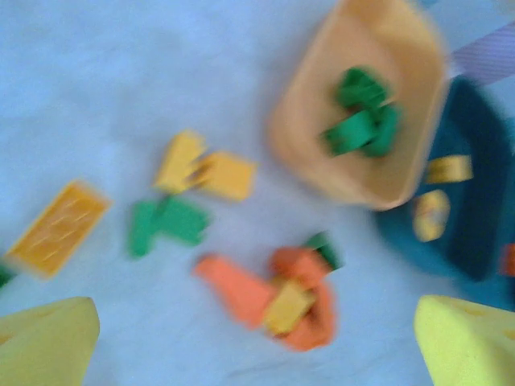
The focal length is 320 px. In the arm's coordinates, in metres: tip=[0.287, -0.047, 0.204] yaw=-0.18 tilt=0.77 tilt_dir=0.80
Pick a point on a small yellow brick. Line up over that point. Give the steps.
Small yellow brick: pixel (294, 301)
Spot straight below the gripper: (143, 271)
Offset right in the image: about 0.124 m
Offset up in the image: about -0.030 m
Image right, in the arm's axes = (cos(yaw), sin(yaw)) = (cos(-0.18), sin(-0.18)) = (0.984, -0.179)
Image up, in the arm's axes = (-sin(yaw), cos(yaw)) = (0.179, 0.984)
Move = offset right * image right + offset up * image up = 0.124 * (0.984, -0.179) + (-0.030) * (0.179, 0.984) = (0.117, -0.052) m
Target = tip + move = (0.287, -0.047) + (0.117, -0.052) = (0.404, -0.099) m
Distance to move = sqrt(0.117^2 + (-0.052)^2) = 0.128 m
Lined up already (within 0.02 m)? 0.128 >= 0.02, so no
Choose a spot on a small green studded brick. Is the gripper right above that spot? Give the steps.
Small green studded brick: pixel (183, 220)
Spot straight below the gripper: (143, 271)
Offset right in the image: about 0.027 m
Offset up in the image: about 0.041 m
Image right, in the arm's axes = (cos(yaw), sin(yaw)) = (cos(-0.18), sin(-0.18)) = (0.984, -0.179)
Image up, in the arm's axes = (-sin(yaw), cos(yaw)) = (0.179, 0.984)
Move = offset right * image right + offset up * image up = 0.027 * (0.984, -0.179) + 0.041 * (0.179, 0.984) = (0.034, 0.036) m
Target = tip + move = (0.287, -0.047) + (0.034, 0.036) = (0.321, -0.011) m
Distance to move = sqrt(0.034^2 + 0.036^2) = 0.050 m
Lined up (within 0.02 m)? 0.050 >= 0.02, so no
